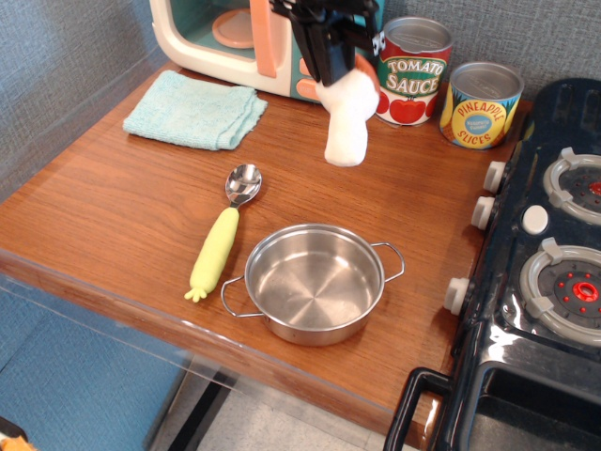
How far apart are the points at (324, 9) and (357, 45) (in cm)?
3.0
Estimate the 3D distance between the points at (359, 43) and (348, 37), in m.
0.009
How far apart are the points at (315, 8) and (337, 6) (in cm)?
1.6
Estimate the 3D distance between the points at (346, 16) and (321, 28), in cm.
3.9
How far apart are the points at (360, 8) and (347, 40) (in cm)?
2.8
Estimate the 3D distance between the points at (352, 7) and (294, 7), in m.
0.068
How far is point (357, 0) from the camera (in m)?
0.350
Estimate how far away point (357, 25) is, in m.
0.365
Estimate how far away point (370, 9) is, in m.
0.339
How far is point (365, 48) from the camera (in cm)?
35.8
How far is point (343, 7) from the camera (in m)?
0.349
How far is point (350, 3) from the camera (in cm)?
35.0
